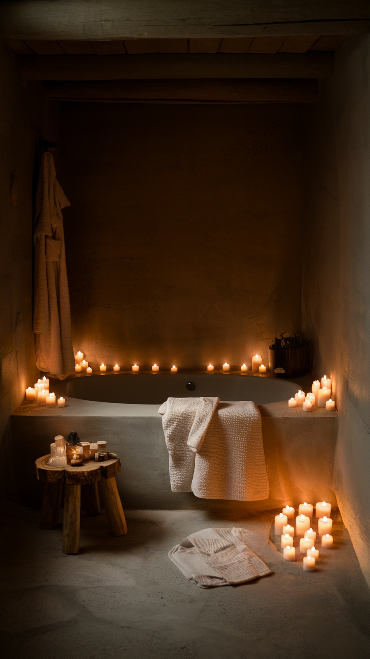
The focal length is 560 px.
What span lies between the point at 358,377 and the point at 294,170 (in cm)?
193

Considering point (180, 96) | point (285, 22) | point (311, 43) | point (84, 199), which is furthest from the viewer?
point (84, 199)

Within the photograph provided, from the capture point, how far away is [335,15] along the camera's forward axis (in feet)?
7.20

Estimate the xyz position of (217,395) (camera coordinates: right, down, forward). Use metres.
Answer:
(0.22, 0.44, 3.74)

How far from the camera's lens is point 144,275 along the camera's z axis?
12.9ft

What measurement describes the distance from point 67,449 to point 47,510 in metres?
0.35

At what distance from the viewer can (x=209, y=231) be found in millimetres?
3904

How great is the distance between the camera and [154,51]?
2816 millimetres

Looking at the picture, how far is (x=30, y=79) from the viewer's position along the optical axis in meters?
2.97

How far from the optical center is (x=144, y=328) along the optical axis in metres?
3.97

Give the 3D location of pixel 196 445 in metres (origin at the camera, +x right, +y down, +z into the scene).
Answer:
(0.05, 0.54, 2.61)

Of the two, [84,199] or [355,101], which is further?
[84,199]

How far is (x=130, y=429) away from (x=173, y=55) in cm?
190

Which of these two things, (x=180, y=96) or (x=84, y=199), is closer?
(x=180, y=96)

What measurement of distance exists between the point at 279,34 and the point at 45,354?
2081 mm

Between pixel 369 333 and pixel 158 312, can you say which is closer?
pixel 369 333

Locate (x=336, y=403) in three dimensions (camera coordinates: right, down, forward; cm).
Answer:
(77, 37, 286)

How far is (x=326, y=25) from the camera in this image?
7.32 feet

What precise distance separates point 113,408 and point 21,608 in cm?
109

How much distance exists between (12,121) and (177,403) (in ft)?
5.40

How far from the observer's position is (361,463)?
232 cm

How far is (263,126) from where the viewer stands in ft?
12.5

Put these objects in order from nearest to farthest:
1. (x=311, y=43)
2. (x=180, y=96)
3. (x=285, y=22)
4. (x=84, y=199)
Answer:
(x=285, y=22) < (x=311, y=43) < (x=180, y=96) < (x=84, y=199)
